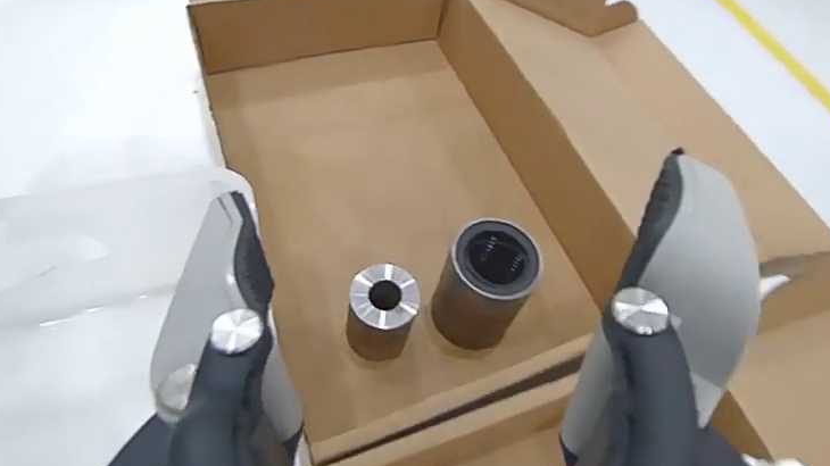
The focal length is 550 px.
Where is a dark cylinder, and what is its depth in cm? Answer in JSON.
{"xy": [494, 264], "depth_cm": 32.1}
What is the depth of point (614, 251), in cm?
34.5
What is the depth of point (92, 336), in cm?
30.9
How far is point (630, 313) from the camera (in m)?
0.09
